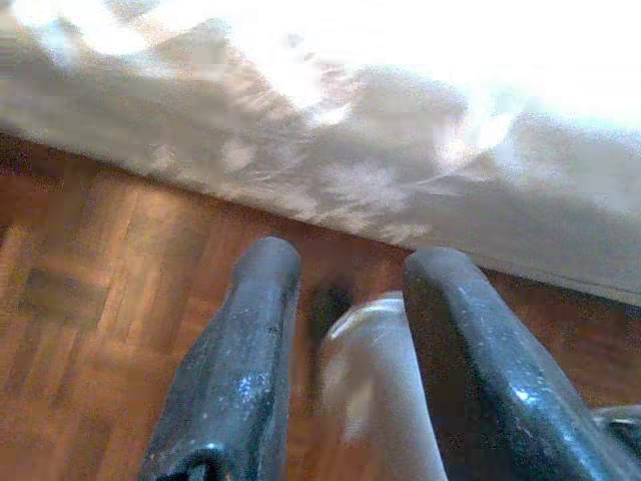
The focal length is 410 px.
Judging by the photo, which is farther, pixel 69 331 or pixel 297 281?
pixel 69 331

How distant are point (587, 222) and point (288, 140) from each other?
8.87 inches

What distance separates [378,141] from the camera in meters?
0.267

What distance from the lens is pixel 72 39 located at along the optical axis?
253 mm

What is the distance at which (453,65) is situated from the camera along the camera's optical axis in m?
0.243

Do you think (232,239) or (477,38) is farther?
(232,239)

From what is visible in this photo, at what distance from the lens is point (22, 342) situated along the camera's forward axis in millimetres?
670

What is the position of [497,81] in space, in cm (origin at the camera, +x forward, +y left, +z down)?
(24.5, -10.9, -9.9)

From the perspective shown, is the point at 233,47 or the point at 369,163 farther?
the point at 369,163

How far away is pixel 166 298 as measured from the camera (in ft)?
2.205

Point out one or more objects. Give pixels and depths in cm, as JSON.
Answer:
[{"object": "wooden floor", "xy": [90, 291], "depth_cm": 67.1}]

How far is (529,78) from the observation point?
24.5 cm

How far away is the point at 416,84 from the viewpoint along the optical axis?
0.245 m

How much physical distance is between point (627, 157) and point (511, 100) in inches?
3.42

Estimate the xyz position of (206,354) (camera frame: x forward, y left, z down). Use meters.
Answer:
(0.062, 0.017, 0.017)

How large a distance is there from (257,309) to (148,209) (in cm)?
67.0

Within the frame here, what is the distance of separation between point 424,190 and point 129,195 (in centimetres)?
54.5

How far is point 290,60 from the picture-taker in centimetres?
24.5
